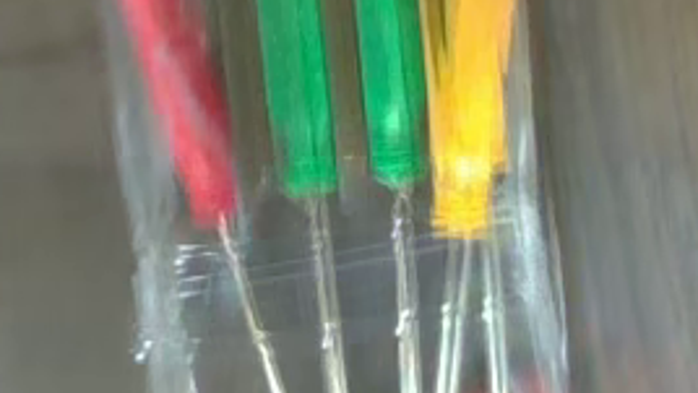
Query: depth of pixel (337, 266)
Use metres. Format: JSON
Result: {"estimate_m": 0.163}
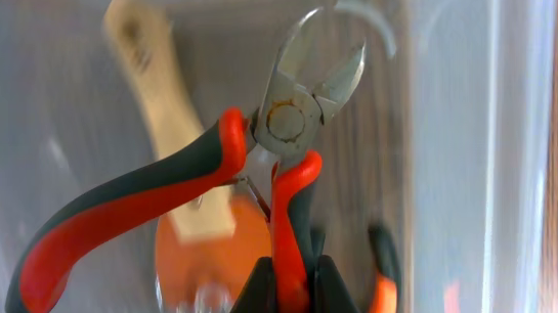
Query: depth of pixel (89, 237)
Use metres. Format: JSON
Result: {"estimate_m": 0.088}
